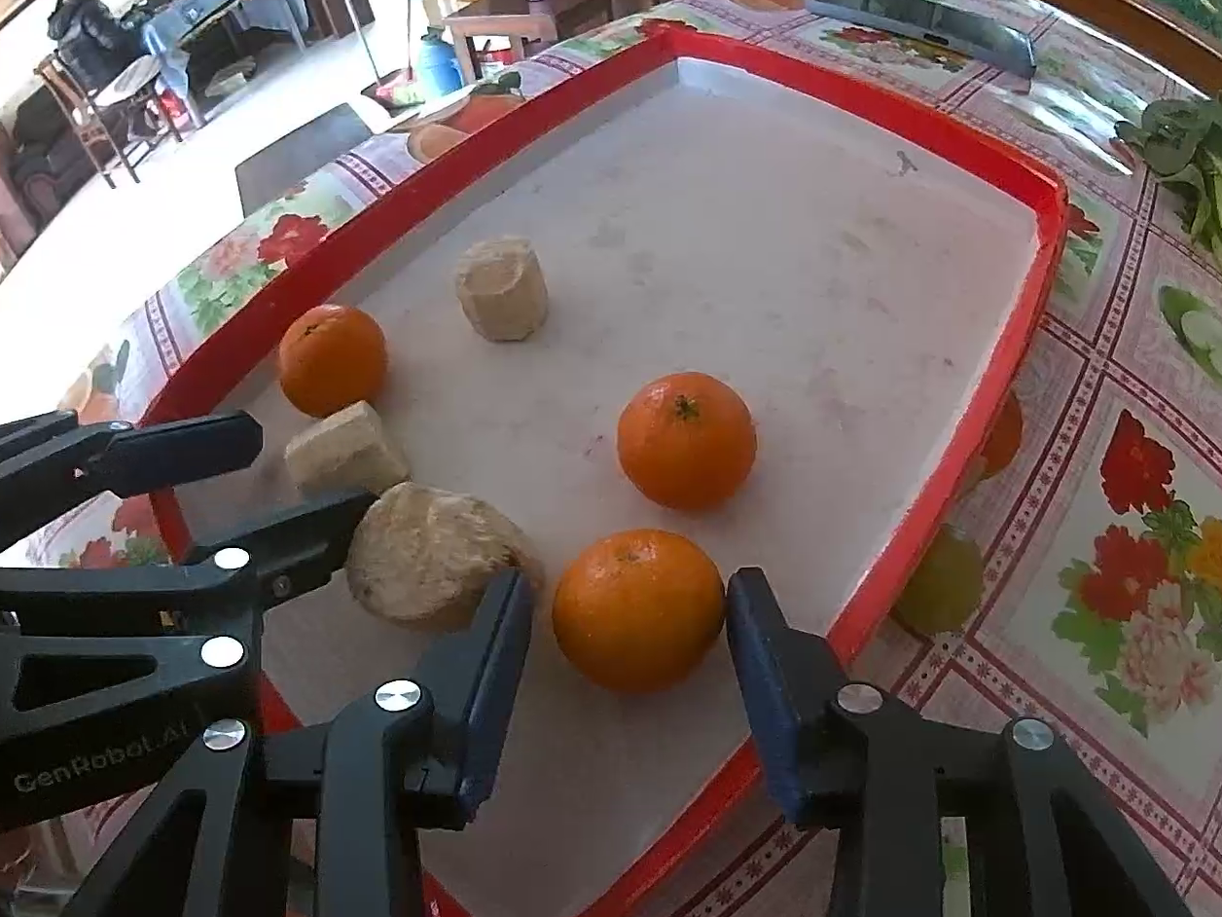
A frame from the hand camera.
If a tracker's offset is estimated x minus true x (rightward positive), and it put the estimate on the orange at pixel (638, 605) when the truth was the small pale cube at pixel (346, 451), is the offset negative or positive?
Positive
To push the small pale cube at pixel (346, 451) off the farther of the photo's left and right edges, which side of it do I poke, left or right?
Left
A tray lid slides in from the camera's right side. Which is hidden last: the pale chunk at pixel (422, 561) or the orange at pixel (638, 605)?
The pale chunk
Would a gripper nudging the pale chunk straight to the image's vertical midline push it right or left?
Right
